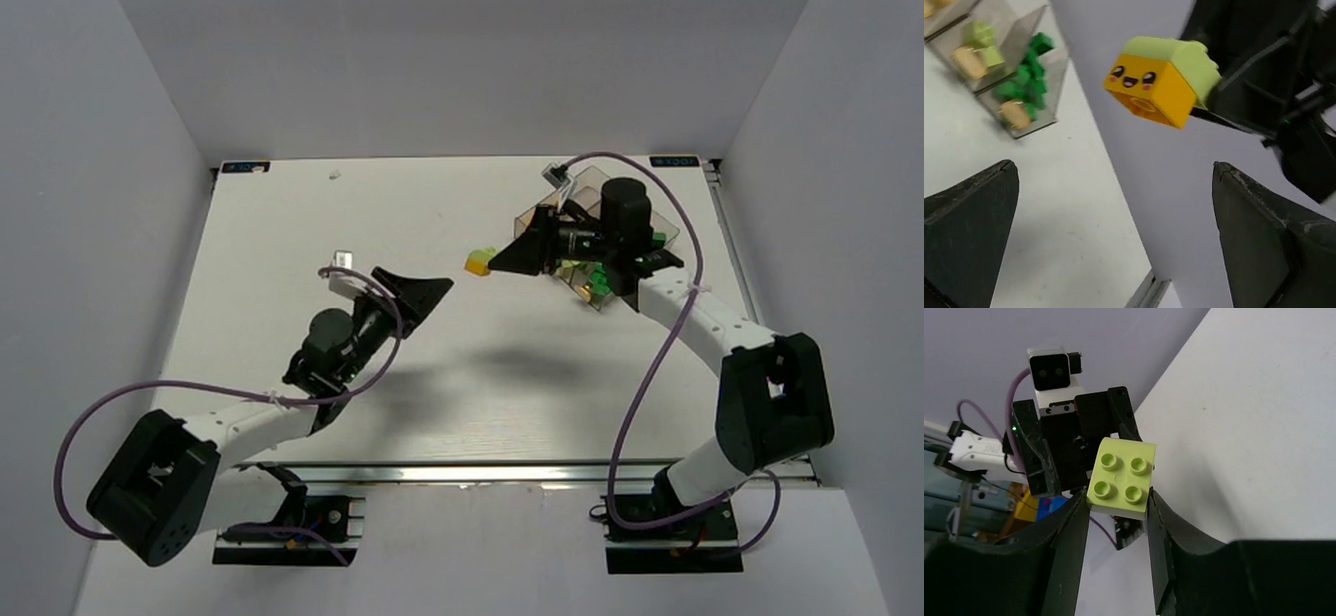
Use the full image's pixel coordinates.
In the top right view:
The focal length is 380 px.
Input: What is the distance that the fingertips are from the orange-yellow face brick located at (1144,89), in centimeters? Roughly is fine. Tell me briefly.
Output: approx 4 cm
